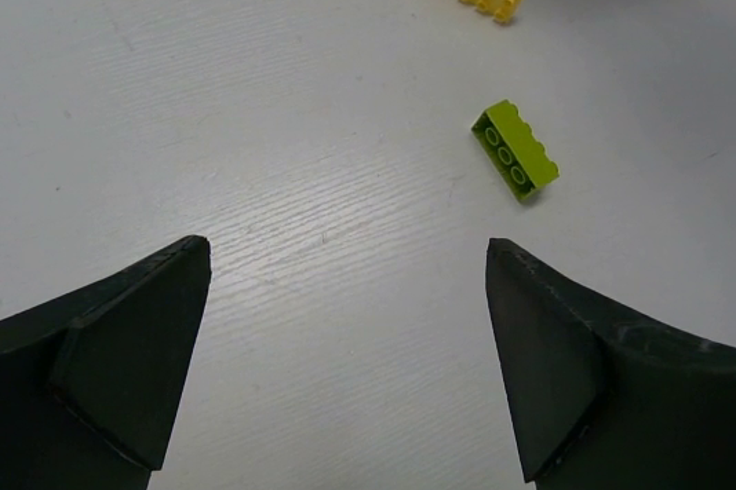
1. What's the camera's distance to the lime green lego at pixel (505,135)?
35.9 centimetres
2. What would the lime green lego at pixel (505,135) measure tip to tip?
6.3 centimetres
